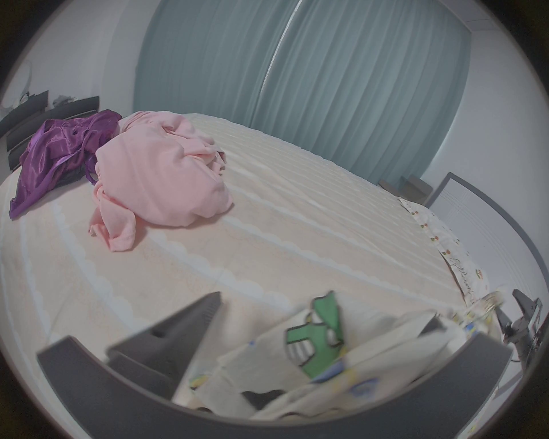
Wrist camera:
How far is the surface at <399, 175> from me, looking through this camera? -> About 1.133 m.
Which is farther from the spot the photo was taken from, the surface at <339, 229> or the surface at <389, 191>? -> The surface at <389, 191>.
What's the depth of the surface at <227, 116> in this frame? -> The surface at <227, 116> sits about 1.096 m away.
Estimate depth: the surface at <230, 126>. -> Somewhere near 0.747 m.
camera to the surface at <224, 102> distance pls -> Close to 1.026 m.
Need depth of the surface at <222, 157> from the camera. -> Approximately 0.314 m.
